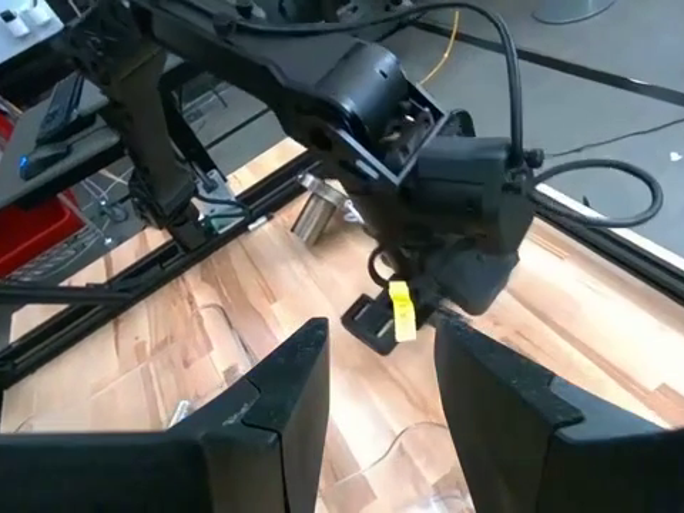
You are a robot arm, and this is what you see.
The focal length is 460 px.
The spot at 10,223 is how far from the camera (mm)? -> The camera is 2146 mm from the spot at 10,223.
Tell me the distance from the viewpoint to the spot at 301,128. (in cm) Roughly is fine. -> Depth: 29 cm.
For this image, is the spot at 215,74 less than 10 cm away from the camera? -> No
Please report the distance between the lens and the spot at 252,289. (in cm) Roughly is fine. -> Maybe 63 cm.
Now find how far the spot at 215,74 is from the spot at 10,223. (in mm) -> Roughly 2331 mm in a straight line.
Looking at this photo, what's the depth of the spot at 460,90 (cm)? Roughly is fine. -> I'd say 240 cm.
